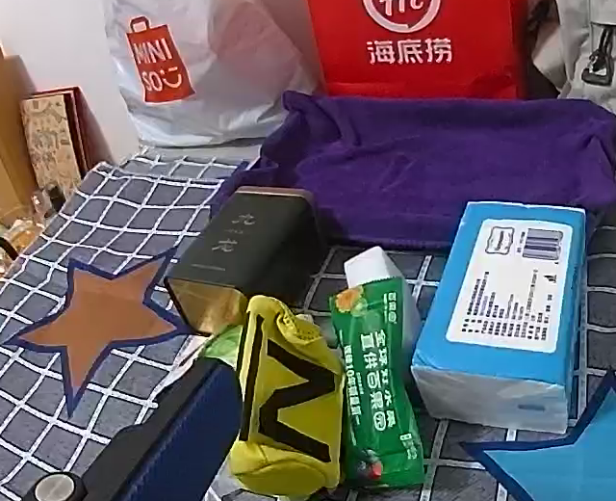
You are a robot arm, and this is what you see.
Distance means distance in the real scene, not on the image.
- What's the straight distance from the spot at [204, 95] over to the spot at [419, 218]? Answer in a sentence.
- The distance of the spot at [204, 95] from the spot at [419, 218] is about 31.9 cm.
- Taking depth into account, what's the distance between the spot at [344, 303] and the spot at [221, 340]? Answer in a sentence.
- The distance from the spot at [344, 303] to the spot at [221, 340] is 9.6 cm.
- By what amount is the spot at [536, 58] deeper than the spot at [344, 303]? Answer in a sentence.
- The difference in camera distance, the spot at [536, 58] minus the spot at [344, 303], is 20.2 cm.
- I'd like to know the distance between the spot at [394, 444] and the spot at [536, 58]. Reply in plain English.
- Straight-line distance, the spot at [394, 444] to the spot at [536, 58]: 44.9 cm.
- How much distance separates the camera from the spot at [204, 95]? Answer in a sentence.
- The distance from the camera to the spot at [204, 95] is 65.4 cm.
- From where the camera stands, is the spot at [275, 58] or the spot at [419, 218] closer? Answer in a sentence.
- The nearer to the camera, of the spot at [275, 58] and the spot at [419, 218], is the spot at [419, 218].
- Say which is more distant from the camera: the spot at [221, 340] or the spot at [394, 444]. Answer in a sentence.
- Of the spot at [221, 340] and the spot at [394, 444], the one sitting further away is the spot at [221, 340].
